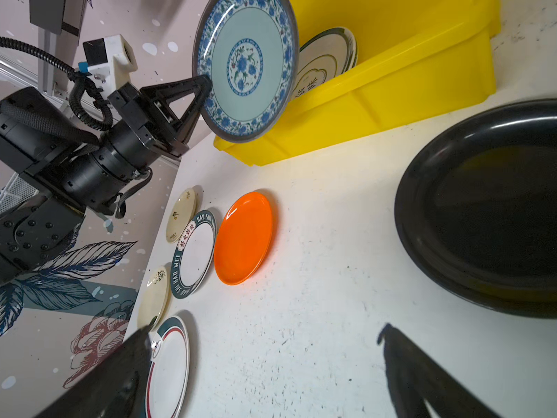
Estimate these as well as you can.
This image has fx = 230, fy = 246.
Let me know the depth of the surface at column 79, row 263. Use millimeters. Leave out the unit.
659
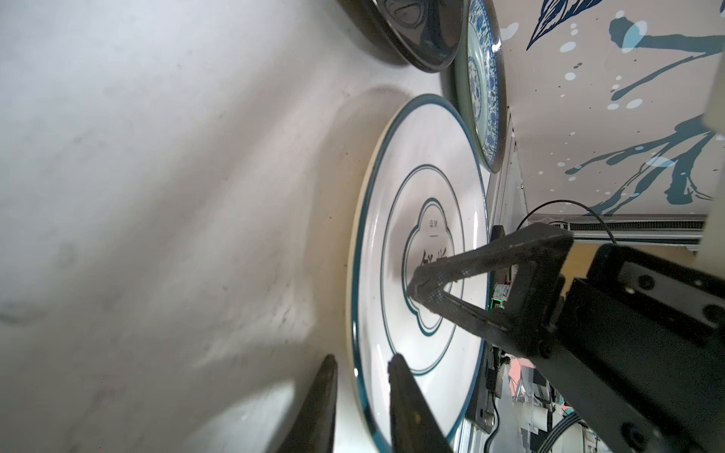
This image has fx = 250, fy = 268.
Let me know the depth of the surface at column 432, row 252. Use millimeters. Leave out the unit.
160
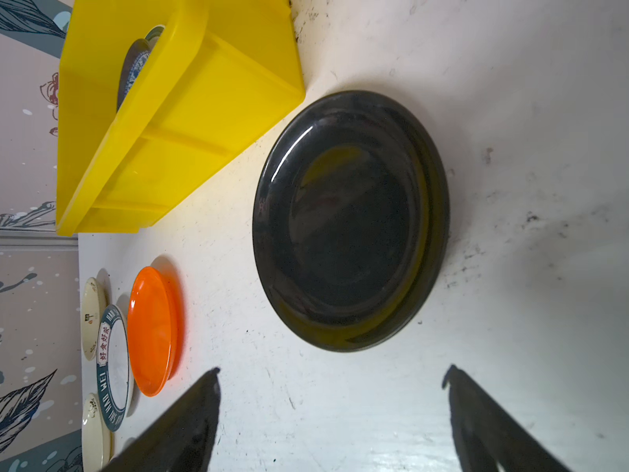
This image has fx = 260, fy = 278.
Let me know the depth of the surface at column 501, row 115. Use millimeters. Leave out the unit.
121
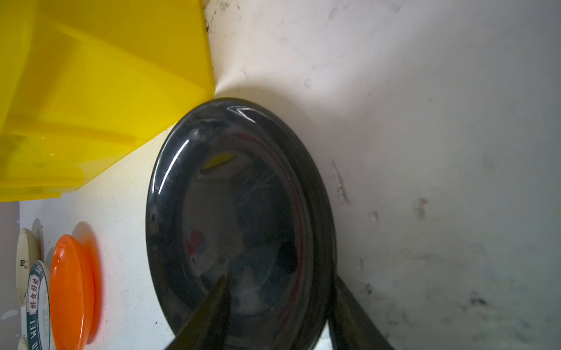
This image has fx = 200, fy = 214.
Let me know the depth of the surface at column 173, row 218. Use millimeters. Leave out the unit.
150
